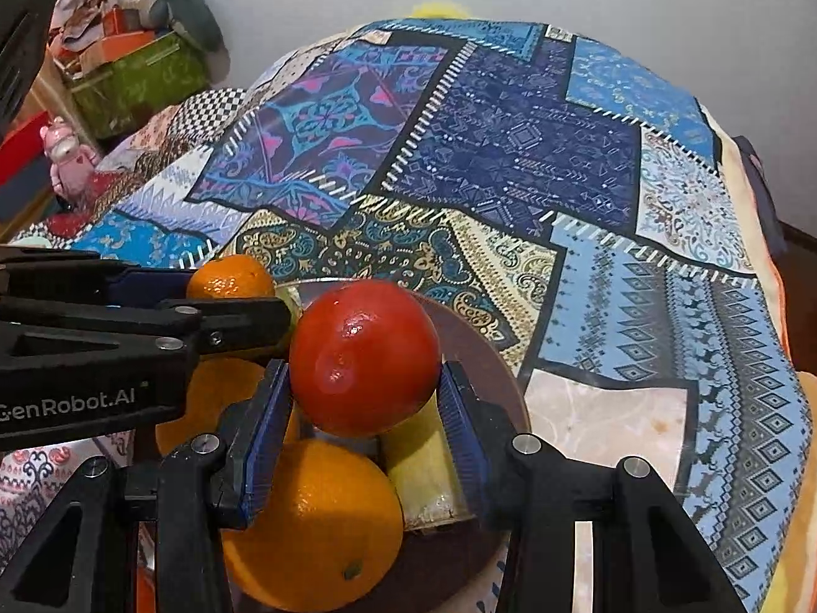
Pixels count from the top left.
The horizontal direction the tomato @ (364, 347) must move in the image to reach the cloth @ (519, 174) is right.
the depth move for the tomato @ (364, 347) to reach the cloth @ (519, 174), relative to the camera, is farther
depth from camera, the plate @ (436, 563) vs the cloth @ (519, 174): closer
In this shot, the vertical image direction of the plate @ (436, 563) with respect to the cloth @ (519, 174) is down.
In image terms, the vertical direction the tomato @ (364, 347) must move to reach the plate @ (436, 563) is down.
